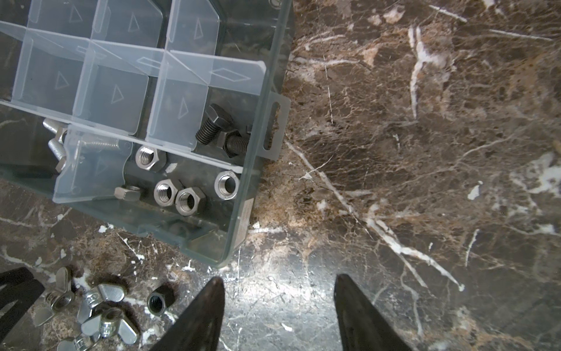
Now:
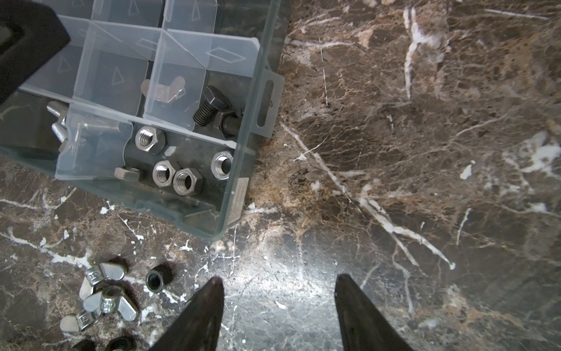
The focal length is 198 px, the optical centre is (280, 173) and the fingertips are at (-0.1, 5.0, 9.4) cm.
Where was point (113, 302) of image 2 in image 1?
[113, 325]
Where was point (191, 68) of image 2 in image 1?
[193, 84]
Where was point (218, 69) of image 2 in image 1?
[221, 86]
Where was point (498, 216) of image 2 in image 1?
[506, 237]
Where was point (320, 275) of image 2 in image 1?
[327, 298]
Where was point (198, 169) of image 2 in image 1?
[201, 187]
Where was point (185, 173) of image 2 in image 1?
[188, 193]
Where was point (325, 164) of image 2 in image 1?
[330, 183]
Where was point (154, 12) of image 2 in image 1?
[155, 27]
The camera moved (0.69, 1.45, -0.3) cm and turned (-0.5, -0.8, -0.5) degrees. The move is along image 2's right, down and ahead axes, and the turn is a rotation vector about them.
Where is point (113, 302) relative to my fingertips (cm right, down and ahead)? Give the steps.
Match in image 1: (113, 325)
Lens distortion: small
With the camera's turn undone = (113, 325) rotated by (0.5, 0.8, 0.5) degrees = (117, 319)
Shift in y = 319 - 302 = 17 px
Pixels from centre = 319 - 173 = 146 px
Depth = (focal length * move down - pixels from centre * move ahead) / shift = (198 * 1.45 - 146 * (-0.3)) / 17 = (287.1 - (-43.8)) / 17 = 330.9 / 17 = 19.5 cm
Right of the camera ~ -16.6 cm
Down from the camera ~ 11.9 cm
Offset = (right, down, depth) - fingertips = (-16.6, 11.9, 19.5) - (-0.1, 5.0, 9.4) = (-16.5, 6.9, 10.1) cm
Is that point where the fingertips would close? no
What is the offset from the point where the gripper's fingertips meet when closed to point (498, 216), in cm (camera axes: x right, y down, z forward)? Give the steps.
Match in image 1: (506, 237)
Lens distortion: small
With the camera's turn undone = (506, 237) rotated by (0.5, 0.8, 0.5) degrees = (511, 238)
Shift in y = 238 - 216 = 22 px
Pixels from centre = 238 - 173 = 65 px
Depth = (focal length * move down - pixels from centre * move ahead) / shift = (198 * 1.45 - 65 * (-0.3)) / 22 = (287.1 - (-19.5)) / 22 = 306.6 / 22 = 13.9 cm
Right of the camera ~ 15.4 cm
Down from the camera ~ 2.8 cm
Offset = (right, down, depth) - fingertips = (15.4, 2.8, 13.9) - (-0.1, 5.0, 9.4) = (15.5, -2.2, 4.5) cm
Is that point where the fingertips would close? no
